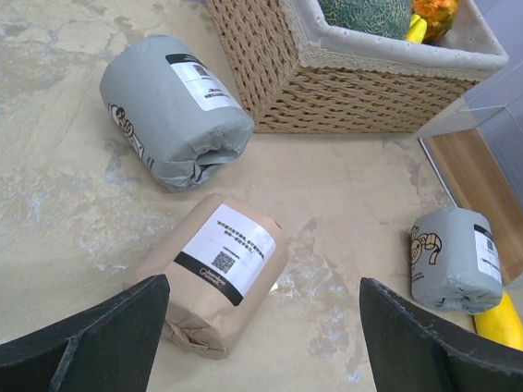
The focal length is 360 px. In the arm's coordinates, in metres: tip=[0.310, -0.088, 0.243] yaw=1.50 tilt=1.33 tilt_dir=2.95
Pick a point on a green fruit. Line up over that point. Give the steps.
Green fruit: pixel (380, 18)
Going straight down, the gripper lands at: (181, 338)
Offset right in the image ~ 0.150 m
Offset up in the image ~ 0.326 m
Image right, in the arm's axes = (cos(yaw), sin(yaw)) = (cos(1.50), sin(1.50)) = (0.071, 0.997)
Image up, in the arm's axes = (-sin(yaw), cos(yaw)) = (-0.997, 0.071)
Move = offset right * image right + offset up * image up = 0.150 * (0.071, 0.997) + 0.326 * (-0.997, 0.071) = (-0.314, 0.173) m
Goal = tip + move = (0.310, -0.088) + (-0.314, 0.173) = (-0.004, 0.085) m
Distance to move = sqrt((-0.314)**2 + 0.173**2) = 0.359 m
Lined up before the move (within 0.02 m)? 0.359 >= 0.02, so no
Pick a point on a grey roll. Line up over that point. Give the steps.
Grey roll: pixel (178, 116)
Going straight down, the gripper lands at: (181, 338)
Offset right in the image ~ -0.030 m
Offset up in the image ~ 0.188 m
Image right, in the arm's axes = (cos(yaw), sin(yaw)) = (cos(1.50), sin(1.50)) = (0.071, 0.997)
Image up, in the arm's axes = (-sin(yaw), cos(yaw)) = (-0.997, 0.071)
Move = offset right * image right + offset up * image up = -0.030 * (0.071, 0.997) + 0.188 * (-0.997, 0.071) = (-0.190, -0.017) m
Goal = tip + move = (0.310, -0.088) + (-0.190, -0.017) = (0.120, -0.105) m
Distance to move = sqrt((-0.190)**2 + (-0.017)**2) = 0.191 m
Lined up before the move (within 0.02 m)? 0.191 >= 0.02, so no
